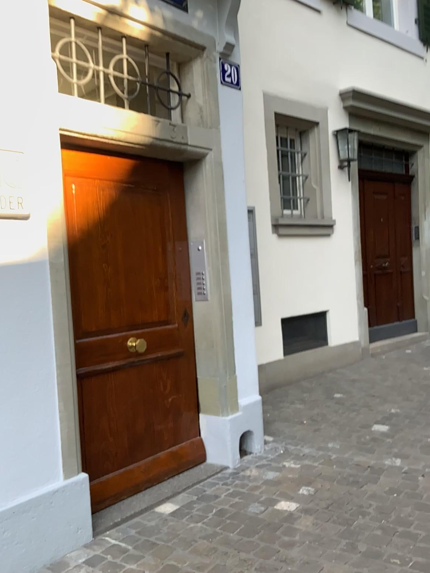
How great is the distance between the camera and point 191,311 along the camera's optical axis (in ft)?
11.6

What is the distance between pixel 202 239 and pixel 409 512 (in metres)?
1.82

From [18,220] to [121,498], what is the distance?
148 centimetres

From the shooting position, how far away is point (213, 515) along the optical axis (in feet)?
9.13

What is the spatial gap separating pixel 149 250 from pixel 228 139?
80 centimetres

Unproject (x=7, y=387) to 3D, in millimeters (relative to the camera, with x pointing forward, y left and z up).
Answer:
(2422, 832, -404)

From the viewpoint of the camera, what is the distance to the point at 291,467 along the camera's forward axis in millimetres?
3286

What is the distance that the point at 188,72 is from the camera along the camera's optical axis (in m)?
3.51

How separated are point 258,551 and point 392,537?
0.56m

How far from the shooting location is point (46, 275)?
2.59m

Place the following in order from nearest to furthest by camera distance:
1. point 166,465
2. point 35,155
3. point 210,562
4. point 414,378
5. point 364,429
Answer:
point 210,562
point 35,155
point 166,465
point 364,429
point 414,378

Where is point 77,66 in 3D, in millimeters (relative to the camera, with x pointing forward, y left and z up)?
(3637, 834, 1333)

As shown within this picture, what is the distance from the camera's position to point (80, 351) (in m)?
3.01

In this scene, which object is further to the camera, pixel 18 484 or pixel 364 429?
pixel 364 429

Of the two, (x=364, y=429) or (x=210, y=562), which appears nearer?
(x=210, y=562)

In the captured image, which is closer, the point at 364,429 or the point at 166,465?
the point at 166,465

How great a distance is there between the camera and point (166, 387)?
3.44m

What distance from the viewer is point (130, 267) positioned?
325 cm

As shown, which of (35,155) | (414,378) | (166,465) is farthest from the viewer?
(414,378)

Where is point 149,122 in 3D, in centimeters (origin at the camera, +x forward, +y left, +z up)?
(309, 34, 85)

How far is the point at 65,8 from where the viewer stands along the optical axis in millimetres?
2812

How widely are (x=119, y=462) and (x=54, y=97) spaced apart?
1.84 metres

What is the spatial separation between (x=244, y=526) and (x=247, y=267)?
1.67 m
